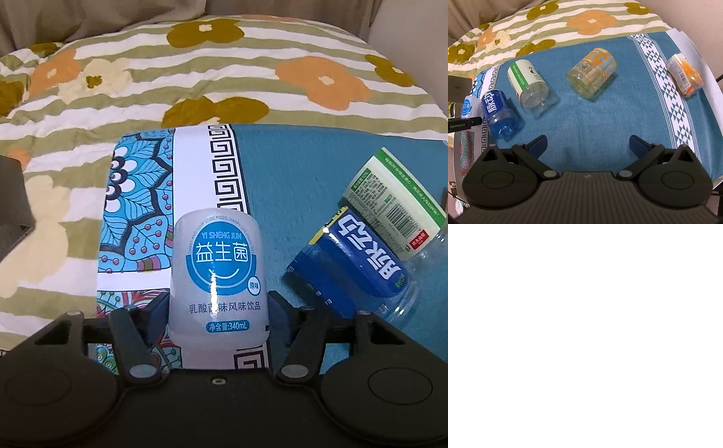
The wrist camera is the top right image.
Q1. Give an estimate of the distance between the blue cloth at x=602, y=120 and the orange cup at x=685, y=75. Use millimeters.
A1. 188 millimeters

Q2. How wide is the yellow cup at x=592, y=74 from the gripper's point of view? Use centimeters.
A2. 5.7 centimeters

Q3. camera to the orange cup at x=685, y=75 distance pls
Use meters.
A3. 0.193 meters

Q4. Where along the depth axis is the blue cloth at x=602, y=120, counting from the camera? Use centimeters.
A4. 22.5 centimeters

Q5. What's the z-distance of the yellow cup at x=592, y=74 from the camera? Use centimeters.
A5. 19.9 centimeters

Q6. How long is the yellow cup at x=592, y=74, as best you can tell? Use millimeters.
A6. 94 millimeters

